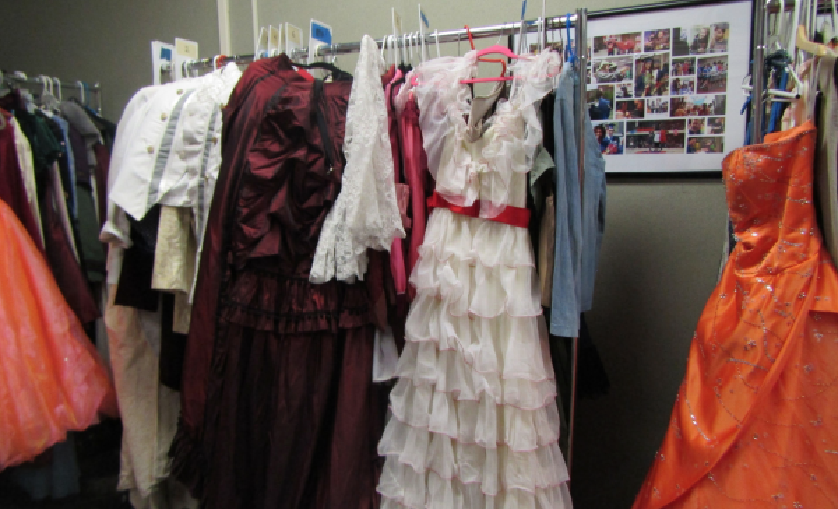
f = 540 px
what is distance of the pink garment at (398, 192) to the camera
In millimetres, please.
1541 millimetres
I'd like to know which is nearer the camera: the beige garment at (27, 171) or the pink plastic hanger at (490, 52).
The pink plastic hanger
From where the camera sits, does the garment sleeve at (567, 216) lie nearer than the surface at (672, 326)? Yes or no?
Yes
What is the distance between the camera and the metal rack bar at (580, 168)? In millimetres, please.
1385 millimetres
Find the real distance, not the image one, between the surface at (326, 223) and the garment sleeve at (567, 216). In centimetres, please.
63.9 centimetres
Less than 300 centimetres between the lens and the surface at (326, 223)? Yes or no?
Yes
